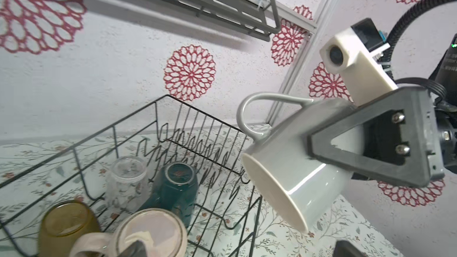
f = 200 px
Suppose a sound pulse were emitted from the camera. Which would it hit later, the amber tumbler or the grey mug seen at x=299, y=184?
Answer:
The amber tumbler.
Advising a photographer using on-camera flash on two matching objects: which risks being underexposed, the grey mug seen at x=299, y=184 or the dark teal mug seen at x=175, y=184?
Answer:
The dark teal mug.
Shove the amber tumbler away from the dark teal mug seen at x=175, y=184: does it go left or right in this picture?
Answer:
Left.
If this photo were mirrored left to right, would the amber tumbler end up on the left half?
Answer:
No.
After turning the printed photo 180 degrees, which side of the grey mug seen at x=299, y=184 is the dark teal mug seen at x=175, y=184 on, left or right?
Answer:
Right.
